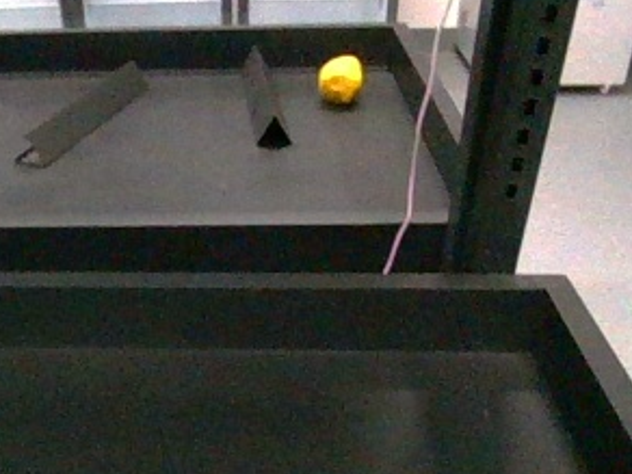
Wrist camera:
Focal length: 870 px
**What is the distance between the camera and point 312,438? Report lengths in centimeters. No need to be exact. Don't use digits.**
Sixty-nine centimetres.

**Camera distance of point 42,185? Report lengths in centimeters. No need to be exact. Don't use digits.**
One hundred eight centimetres.

**distance camera point 501,35
Report lengths in centimeters. No need to be exact. Don't use digits.**
Seventy-four centimetres.

**Work out which of point 369,37 and point 578,457 is closer to the camera.**
Point 578,457.

**Order point 288,63 and point 353,453 by distance to the camera: which is closest?**
Point 353,453.

